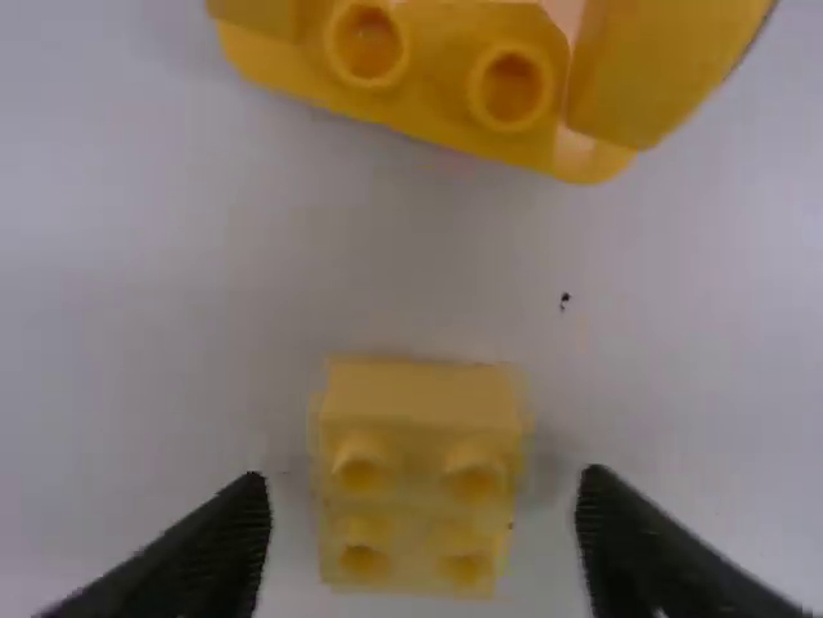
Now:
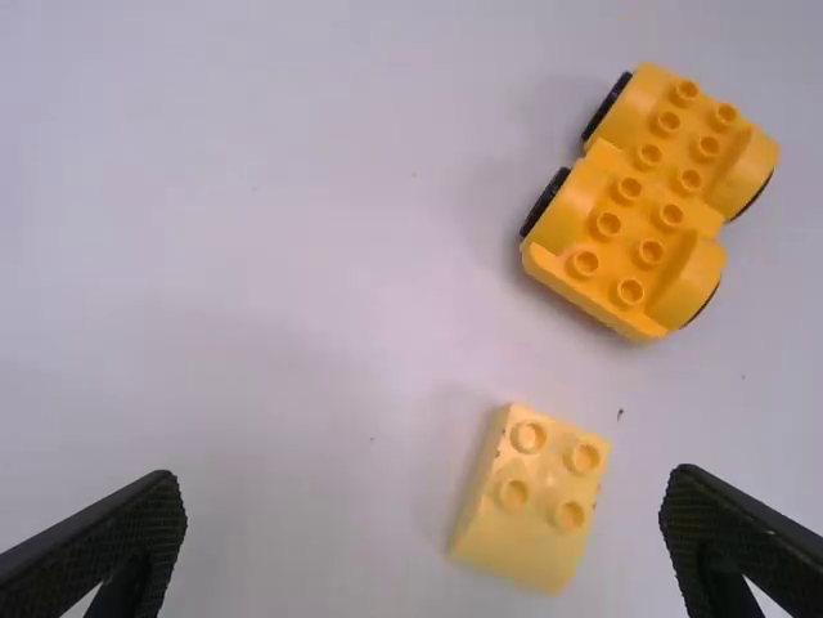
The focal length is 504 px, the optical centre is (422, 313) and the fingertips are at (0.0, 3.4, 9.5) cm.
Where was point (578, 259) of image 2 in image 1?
[342, 46]
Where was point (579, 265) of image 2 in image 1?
[348, 65]
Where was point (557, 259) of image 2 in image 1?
[298, 51]
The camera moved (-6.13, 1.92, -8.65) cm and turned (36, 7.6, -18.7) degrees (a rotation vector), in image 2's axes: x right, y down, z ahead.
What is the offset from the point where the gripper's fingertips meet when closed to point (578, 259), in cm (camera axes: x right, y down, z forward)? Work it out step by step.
In image 1: (342, 46)
Lens distortion: small
Corrected for the turn = (342, 46) rotated by (-36, -7.6, 18.7) degrees = (317, 357)
Shift in x = 317 - 578 = -261 px
Pixels from centre = 317 - 422 = -105 px
Depth = (focal length * move right - pixels from centre * move ahead) / shift = (504 * (-6.13) - (-105) * (-8.65)) / (-261) = (-3089.52 - 908.25) / (-261) = -3997.77 / (-261) = 15.3 cm
Right of the camera = (x - centre x) * depth / focal length = (578 - 422) * 15.3 / 504 = 4.7 cm
Down from the camera = (y - centre y) * depth / focal length = (259 - 313) * 15.3 / 504 = -1.6 cm
From the fingertips = (right, down, depth) - fingertips = (4.7, -1.6, 15.3) - (0.0, 3.4, 9.5) = (4.7, -5.0, 5.8) cm
Between the fingers? no
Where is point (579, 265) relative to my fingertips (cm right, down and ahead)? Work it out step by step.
In image 1: (348, 65)
Lens distortion: small
Corrected for the turn = (348, 65) rotated by (-36, -7.6, 18.7) degrees = (316, 373)
Shift in x = 316 - 579 = -263 px
Pixels from centre = 316 - 422 = -106 px
Depth = (focal length * move right - pixels from centre * move ahead) / shift = (504 * (-6.13) - (-106) * (-8.65)) / (-263) = (-3089.52 - 916.9) / (-263) = -4006.42 / (-263) = 15.2 cm
Right of the camera = (x - centre x) * depth / focal length = (579 - 422) * 15.2 / 504 = 4.7 cm
Down from the camera = (y - centre y) * depth / focal length = (265 - 313) * 15.2 / 504 = -1.4 cm
From the fingertips = (right, down, depth) - fingertips = (4.7, -1.4, 15.2) - (0.0, 3.4, 9.5) = (4.7, -4.8, 5.7) cm
Between the fingers? no
